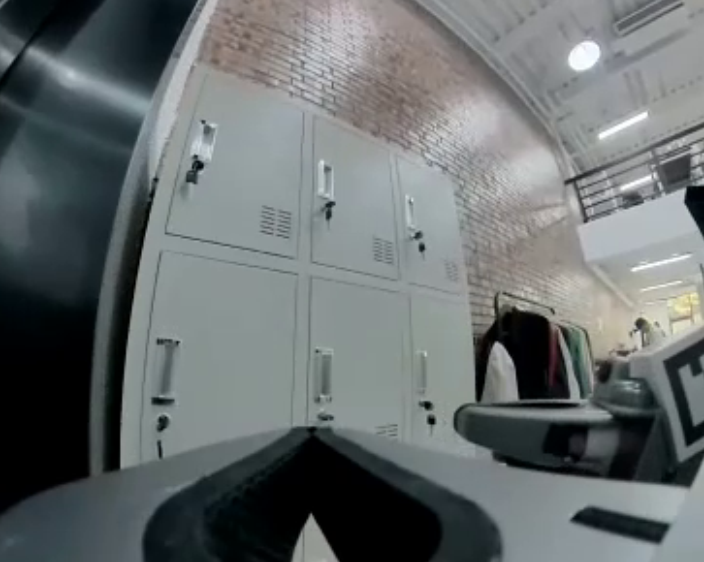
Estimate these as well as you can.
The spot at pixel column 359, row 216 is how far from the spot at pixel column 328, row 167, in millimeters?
141 mm.
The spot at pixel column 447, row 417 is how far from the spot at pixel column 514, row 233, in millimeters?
2240 mm.
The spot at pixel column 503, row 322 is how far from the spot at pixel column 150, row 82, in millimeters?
1641 mm.
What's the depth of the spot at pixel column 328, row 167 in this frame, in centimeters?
69.2 cm.
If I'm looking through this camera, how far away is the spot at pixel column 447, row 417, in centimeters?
75.4 cm.
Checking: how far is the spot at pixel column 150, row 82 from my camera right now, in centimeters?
29.2 cm.
